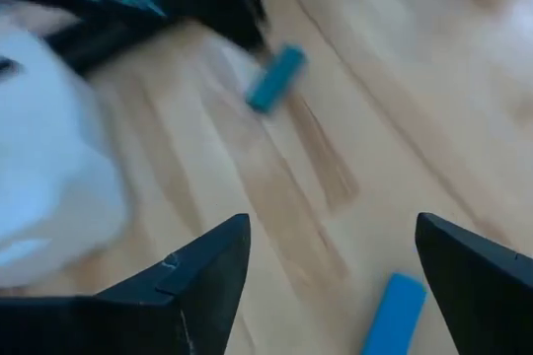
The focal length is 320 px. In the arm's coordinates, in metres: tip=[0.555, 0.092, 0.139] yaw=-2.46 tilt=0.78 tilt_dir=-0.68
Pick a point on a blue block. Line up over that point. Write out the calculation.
Blue block: at (387, 341)
Where the gripper would land: (362, 274)
Gap right in the picture ≈ 0.015 m
Gap up in the picture ≈ -0.044 m
Picture right, in the arm's axes = (cos(yaw), sin(yaw)) = (cos(-2.46), sin(-2.46)) = (-0.777, -0.630)
Picture up, in the arm's axes = (-sin(yaw), cos(yaw)) = (0.630, -0.777)
Move = gap right · picture right + gap up · picture up = 0.015 · (-0.777, -0.630) + (-0.044) · (0.630, -0.777) = (-0.039, 0.025) m
Goal = tip + move = (0.555, 0.092) + (-0.039, 0.025) = (0.516, 0.117) m
Distance to move = √((-0.039)² + 0.025²) = 0.046 m
Lined up before the move (within 0.02 m)? 0.046 ≥ 0.02, so no
